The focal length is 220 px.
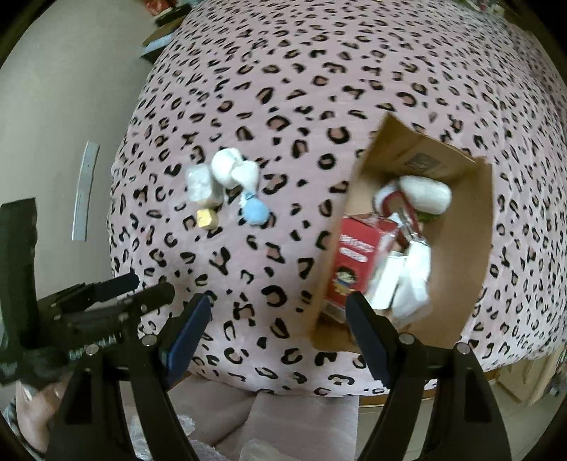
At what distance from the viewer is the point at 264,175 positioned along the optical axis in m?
0.287

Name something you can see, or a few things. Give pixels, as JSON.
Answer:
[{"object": "red carton", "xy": [354, 262]}, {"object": "small gold block", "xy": [206, 217]}, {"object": "white plush", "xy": [234, 170]}, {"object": "bed", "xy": [319, 71]}, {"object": "cardboard box", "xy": [475, 248]}, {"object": "blue pompom", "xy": [254, 213]}]
